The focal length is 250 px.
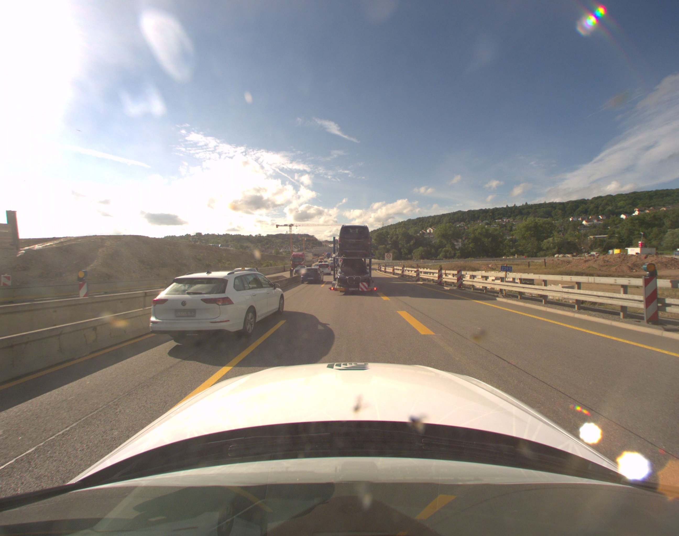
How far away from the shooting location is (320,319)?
24.3 feet

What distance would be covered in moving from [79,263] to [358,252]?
73.7 ft

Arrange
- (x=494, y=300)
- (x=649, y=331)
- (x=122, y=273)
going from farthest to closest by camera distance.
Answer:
(x=122, y=273) → (x=494, y=300) → (x=649, y=331)

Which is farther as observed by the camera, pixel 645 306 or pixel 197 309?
pixel 645 306

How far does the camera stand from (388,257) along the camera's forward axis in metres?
44.3

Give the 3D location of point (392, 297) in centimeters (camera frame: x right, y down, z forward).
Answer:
(237, 149, 1255)

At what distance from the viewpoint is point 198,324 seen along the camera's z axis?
442 cm

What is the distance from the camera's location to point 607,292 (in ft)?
23.1

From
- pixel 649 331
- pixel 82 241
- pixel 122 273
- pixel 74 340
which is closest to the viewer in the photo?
pixel 74 340

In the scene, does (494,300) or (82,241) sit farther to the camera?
(82,241)

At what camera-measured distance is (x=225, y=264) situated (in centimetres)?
4207

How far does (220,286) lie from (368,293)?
32.2ft

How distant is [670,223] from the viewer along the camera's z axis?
579cm

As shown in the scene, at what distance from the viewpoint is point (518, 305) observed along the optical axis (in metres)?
9.78

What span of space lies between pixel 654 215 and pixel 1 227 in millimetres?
35216

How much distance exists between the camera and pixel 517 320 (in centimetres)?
704

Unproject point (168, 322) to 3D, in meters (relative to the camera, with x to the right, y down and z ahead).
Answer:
(-3.05, 0.96, 4.40)

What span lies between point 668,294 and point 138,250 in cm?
4468

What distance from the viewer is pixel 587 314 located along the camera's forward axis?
7.38 m

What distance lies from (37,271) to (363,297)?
21.9m

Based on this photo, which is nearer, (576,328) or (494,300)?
(576,328)

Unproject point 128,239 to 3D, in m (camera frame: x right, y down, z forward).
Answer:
(-23.06, -2.90, 27.14)

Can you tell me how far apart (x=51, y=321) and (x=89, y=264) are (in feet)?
64.1
